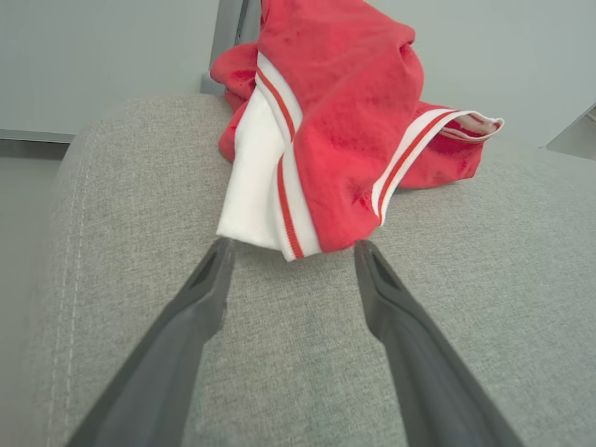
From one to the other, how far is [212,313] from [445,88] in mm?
759

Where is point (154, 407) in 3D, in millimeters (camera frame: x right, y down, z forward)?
(-28, 36, 56)

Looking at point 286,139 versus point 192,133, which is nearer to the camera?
point 286,139

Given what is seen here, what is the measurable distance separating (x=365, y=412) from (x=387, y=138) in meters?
0.120

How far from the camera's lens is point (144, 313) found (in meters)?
0.137

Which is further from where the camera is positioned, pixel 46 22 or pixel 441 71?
pixel 441 71

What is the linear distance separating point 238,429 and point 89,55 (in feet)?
1.771

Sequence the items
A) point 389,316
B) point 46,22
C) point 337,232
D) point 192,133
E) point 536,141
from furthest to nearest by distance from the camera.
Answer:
point 536,141 > point 46,22 > point 192,133 > point 337,232 > point 389,316

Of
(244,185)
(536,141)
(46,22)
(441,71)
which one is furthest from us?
(536,141)

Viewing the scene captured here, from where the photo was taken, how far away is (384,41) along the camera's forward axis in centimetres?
15.0

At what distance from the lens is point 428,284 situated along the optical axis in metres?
0.180

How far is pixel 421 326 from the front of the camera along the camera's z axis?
0.074 meters

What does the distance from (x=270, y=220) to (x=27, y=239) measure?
0.525m

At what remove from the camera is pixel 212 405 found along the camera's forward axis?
119mm

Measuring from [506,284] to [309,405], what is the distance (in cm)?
15.8

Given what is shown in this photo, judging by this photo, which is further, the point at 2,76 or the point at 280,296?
the point at 2,76

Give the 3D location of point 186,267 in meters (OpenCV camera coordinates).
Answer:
(-0.057, 0.022, 0.151)

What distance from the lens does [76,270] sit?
15.5 centimetres

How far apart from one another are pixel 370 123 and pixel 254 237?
0.242 feet

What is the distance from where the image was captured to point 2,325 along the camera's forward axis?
376mm

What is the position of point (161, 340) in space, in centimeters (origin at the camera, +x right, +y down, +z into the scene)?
(-3.1, 2.7, 6.7)

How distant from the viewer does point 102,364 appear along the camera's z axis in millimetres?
125

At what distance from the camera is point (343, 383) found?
0.435 feet
